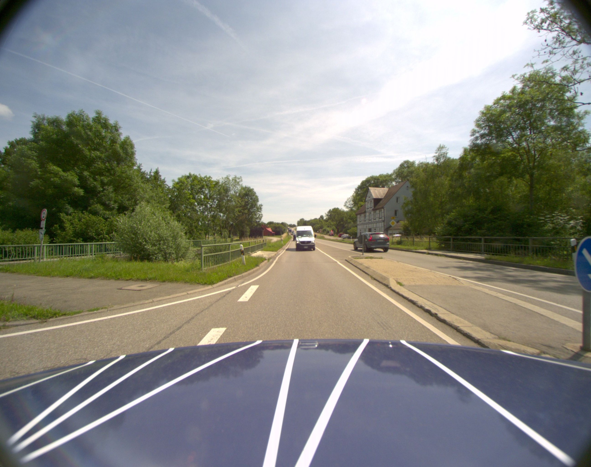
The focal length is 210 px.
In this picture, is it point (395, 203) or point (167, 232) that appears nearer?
point (167, 232)

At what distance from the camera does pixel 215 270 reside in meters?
7.84

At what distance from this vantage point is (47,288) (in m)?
6.57

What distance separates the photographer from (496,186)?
21.5m

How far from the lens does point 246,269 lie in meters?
9.04

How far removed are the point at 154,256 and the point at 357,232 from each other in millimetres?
58484

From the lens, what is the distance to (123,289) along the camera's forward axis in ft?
20.8

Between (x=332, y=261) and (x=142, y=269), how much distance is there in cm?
949

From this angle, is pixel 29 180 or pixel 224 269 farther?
pixel 29 180

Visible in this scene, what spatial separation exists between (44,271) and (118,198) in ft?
50.6

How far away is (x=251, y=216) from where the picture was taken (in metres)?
46.0

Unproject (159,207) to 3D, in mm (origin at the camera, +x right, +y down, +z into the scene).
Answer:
(-16562, -3383, 25126)

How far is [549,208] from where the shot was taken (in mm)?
20137

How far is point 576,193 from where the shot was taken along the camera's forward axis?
2050 centimetres

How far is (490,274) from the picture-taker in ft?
25.8

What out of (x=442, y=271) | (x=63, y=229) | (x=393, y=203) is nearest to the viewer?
(x=442, y=271)

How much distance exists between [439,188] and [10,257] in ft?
129

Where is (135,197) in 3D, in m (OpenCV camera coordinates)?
(-17.11, -4.03, 22.07)

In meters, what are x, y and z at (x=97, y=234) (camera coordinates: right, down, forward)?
(-17.37, -0.07, 18.13)

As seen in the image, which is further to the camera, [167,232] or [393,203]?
[393,203]

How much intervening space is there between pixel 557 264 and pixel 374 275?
24.4 feet

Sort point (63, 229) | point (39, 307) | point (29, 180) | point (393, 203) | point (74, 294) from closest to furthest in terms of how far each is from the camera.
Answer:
point (39, 307) < point (74, 294) < point (63, 229) < point (29, 180) < point (393, 203)

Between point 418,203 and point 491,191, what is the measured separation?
834 cm
